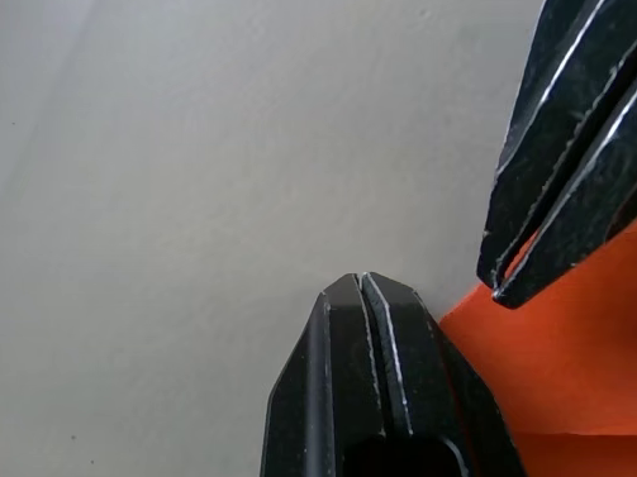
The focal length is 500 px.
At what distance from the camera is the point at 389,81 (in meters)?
0.118

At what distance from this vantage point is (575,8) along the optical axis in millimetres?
64

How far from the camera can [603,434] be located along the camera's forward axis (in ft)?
0.248

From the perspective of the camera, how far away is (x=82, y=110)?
139 millimetres

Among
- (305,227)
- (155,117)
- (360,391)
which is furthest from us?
(155,117)

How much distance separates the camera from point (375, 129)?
113mm

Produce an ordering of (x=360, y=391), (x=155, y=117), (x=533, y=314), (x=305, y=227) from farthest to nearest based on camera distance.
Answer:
(x=155, y=117)
(x=305, y=227)
(x=533, y=314)
(x=360, y=391)

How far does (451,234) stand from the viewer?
98 millimetres

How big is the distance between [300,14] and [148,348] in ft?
0.308

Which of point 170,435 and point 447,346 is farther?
point 170,435

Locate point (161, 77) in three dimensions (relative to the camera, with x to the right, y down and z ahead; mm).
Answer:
(-43, -44, 137)

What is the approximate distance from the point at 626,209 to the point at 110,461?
0.098 meters

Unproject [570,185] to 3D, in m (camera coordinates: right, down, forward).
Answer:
(0.033, -0.007, 0.065)

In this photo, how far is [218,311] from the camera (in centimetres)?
10.3

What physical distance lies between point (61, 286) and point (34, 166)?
0.040 metres

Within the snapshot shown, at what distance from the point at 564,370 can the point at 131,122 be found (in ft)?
0.382

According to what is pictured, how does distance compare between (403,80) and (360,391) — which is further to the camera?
(403,80)

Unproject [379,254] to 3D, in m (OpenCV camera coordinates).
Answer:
(0.012, 0.003, 0.100)

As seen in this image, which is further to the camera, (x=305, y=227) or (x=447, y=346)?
(x=305, y=227)

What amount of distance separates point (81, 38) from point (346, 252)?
11.3 centimetres

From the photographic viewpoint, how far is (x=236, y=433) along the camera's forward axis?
91mm

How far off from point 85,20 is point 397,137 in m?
0.110

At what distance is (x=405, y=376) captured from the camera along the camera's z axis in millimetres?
63
